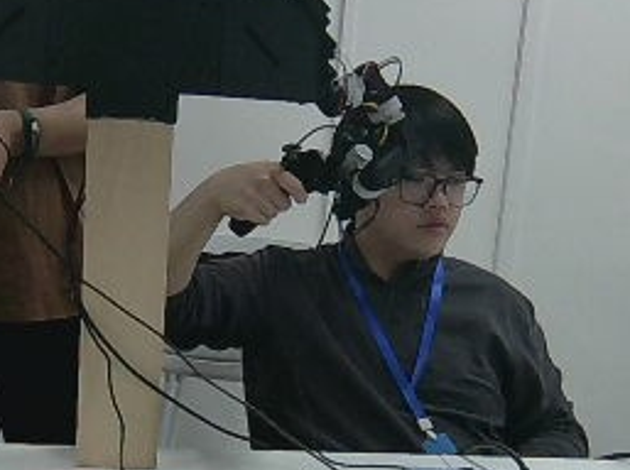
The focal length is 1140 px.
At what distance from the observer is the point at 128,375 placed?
126.3cm

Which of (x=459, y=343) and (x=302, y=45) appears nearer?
(x=302, y=45)

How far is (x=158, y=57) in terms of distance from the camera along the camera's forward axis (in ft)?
4.068

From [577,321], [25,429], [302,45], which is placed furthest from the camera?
[577,321]

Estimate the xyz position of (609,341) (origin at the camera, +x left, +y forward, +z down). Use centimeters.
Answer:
(-70.9, 281.6, 26.1)

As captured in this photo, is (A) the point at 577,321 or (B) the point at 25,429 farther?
(A) the point at 577,321

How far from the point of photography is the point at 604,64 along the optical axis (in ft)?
8.988

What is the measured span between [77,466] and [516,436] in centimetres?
72.9

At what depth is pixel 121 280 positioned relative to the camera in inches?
49.57

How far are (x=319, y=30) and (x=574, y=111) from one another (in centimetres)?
157.6

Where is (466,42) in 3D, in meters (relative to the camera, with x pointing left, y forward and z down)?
(-0.336, 2.665, -0.424)

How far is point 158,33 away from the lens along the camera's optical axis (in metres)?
1.236

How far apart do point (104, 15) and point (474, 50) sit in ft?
5.143

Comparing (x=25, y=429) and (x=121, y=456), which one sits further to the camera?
(x=25, y=429)

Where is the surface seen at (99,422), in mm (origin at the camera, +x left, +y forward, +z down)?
(244, 1263, 211)

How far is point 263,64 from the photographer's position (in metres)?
1.262

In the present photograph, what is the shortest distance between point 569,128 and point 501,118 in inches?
6.57

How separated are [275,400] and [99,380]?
494 millimetres

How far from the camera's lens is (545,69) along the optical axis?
2707mm

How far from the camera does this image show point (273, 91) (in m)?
1.268

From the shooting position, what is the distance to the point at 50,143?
4.972 ft

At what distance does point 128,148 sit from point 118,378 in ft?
0.836

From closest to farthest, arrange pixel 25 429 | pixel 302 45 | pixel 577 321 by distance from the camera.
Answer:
pixel 302 45
pixel 25 429
pixel 577 321
